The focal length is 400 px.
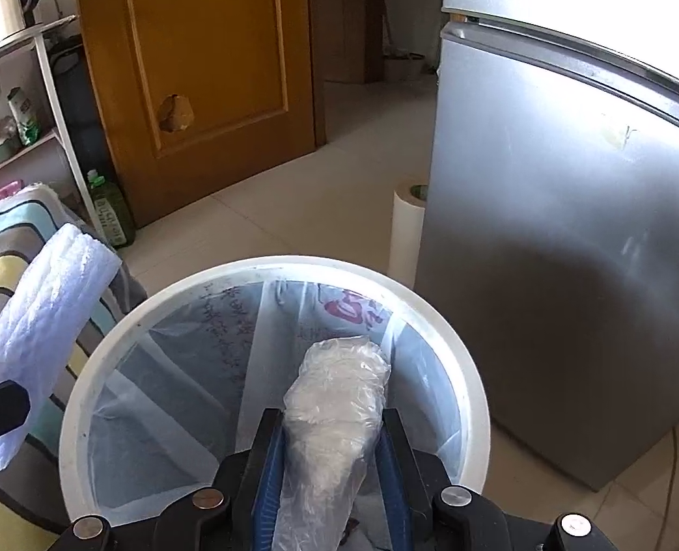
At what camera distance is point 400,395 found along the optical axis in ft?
0.919

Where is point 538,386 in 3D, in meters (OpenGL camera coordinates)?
(0.297, -0.157, -0.528)

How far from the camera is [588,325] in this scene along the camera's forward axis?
0.421 m

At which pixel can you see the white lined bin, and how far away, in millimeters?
(83, 406), 192 millimeters

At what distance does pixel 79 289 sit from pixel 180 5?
3.864 ft

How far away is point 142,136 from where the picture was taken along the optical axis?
1.055 m

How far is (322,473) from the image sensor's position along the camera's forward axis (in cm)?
9.4

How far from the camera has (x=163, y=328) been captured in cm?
26.1

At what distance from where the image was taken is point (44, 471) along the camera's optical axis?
0.174m

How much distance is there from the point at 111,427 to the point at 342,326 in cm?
17.9

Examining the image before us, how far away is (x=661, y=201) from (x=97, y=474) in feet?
1.658

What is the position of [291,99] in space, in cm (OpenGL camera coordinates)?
(-16.8, 65.0, -136.9)

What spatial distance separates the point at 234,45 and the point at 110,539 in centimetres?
134.8

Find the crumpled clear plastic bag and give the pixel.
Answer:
[334, 432]

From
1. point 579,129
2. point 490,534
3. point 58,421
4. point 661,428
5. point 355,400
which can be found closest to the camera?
point 490,534

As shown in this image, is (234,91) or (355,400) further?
(234,91)

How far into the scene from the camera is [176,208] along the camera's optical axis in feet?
4.107

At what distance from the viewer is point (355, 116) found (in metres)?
1.950

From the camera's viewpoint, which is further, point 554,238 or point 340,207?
point 340,207
